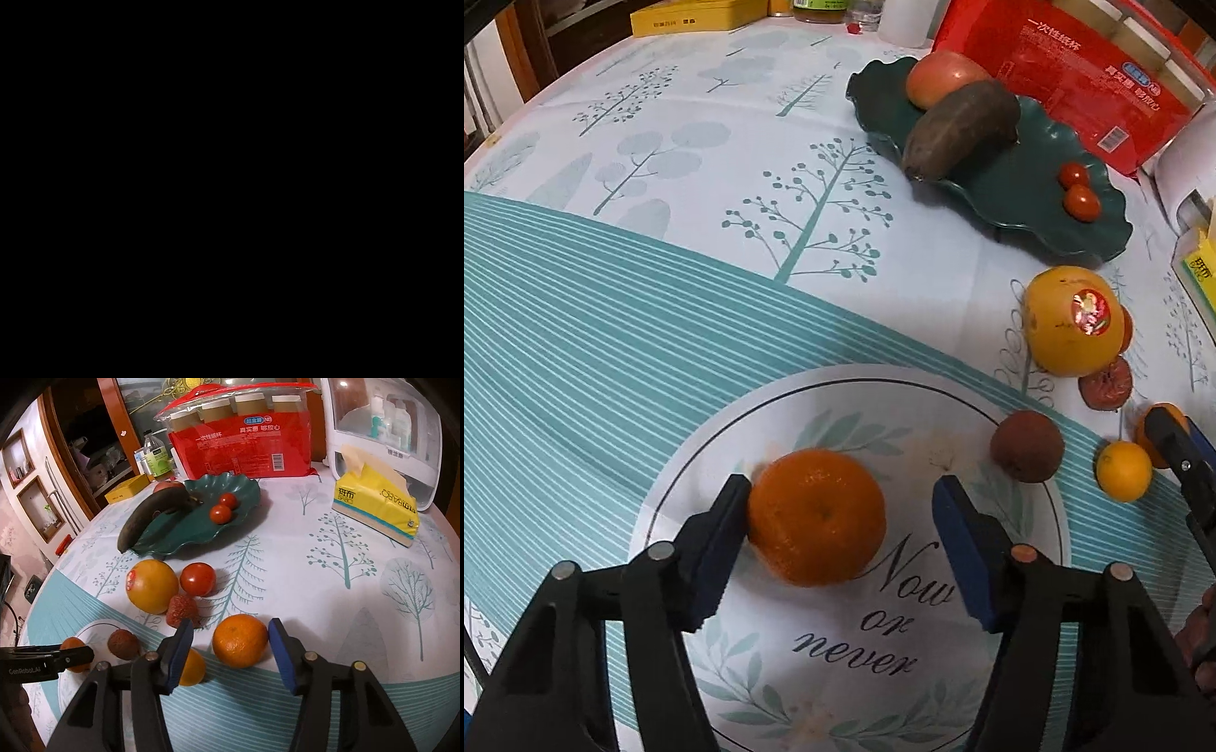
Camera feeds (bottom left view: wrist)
The tomato at [197, 579] lies at roughly 159 mm from the camera.
A grasp on the tomato at [197, 579] requires a jaw opening of about 36 mm.
